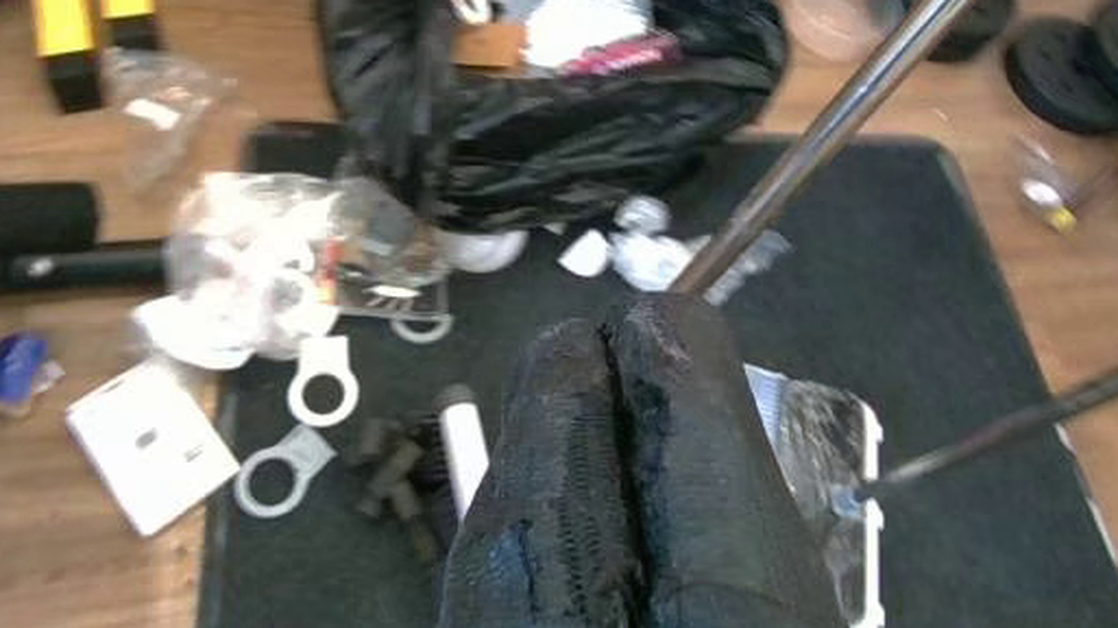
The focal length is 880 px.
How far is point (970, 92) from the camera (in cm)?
127.8
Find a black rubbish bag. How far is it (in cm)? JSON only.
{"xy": [482, 151], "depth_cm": 88.8}
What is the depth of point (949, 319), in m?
1.06
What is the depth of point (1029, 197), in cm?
118.6
